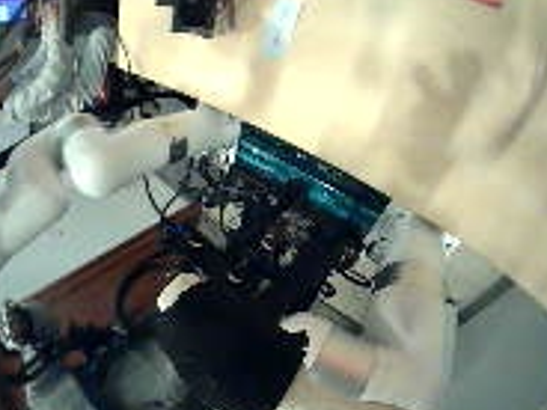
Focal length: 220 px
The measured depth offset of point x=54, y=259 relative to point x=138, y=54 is 68.4 centimetres.
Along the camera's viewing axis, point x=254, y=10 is 27.2 centimetres out.
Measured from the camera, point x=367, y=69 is 25.0 centimetres away.
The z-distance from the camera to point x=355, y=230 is 42.8 centimetres.
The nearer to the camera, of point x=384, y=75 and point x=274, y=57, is point x=384, y=75.
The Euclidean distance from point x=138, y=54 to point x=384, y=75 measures 60.6 centimetres.
